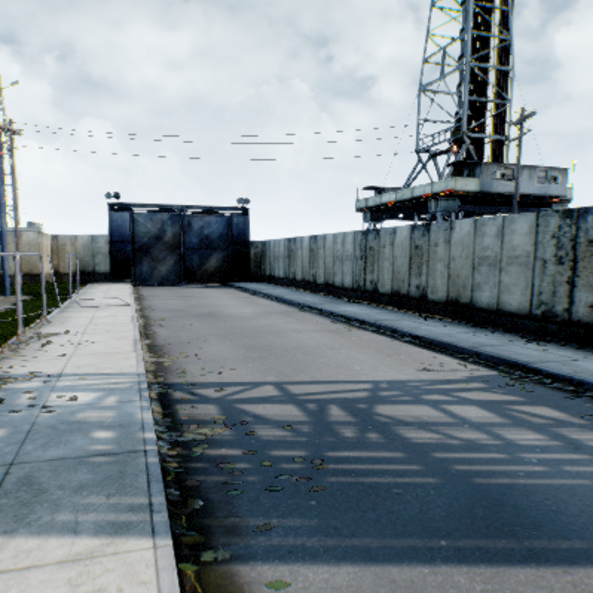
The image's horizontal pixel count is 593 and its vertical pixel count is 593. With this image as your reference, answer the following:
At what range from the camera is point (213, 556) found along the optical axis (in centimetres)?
366

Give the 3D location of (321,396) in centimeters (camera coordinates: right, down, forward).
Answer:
(41, 172, 811)

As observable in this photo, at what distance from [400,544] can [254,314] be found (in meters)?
15.7

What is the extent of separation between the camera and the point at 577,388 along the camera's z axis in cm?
891

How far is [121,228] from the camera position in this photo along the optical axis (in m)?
36.0

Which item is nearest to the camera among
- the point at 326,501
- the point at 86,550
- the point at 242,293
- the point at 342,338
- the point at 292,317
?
the point at 86,550

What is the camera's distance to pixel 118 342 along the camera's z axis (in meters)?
11.5

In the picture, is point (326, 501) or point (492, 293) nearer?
point (326, 501)

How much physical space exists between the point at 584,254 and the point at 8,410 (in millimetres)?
12831

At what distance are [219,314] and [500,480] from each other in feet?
49.2

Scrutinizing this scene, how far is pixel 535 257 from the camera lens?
44.7 feet

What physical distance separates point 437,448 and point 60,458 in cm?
444

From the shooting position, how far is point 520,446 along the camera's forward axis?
615 cm

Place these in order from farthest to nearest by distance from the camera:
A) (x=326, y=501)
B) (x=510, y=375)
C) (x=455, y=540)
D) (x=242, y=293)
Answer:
1. (x=242, y=293)
2. (x=510, y=375)
3. (x=326, y=501)
4. (x=455, y=540)

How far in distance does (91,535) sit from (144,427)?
2361mm

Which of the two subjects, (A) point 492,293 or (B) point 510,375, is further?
(A) point 492,293

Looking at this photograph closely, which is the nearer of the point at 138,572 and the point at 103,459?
the point at 138,572

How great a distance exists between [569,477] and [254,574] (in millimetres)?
3758

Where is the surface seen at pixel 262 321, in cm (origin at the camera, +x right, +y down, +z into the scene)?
(-129, 96, 1716)

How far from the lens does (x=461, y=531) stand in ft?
13.7

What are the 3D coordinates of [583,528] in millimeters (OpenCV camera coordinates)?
(2523, 2067, 4305)

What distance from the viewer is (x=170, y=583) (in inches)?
120

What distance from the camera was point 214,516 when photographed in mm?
4237
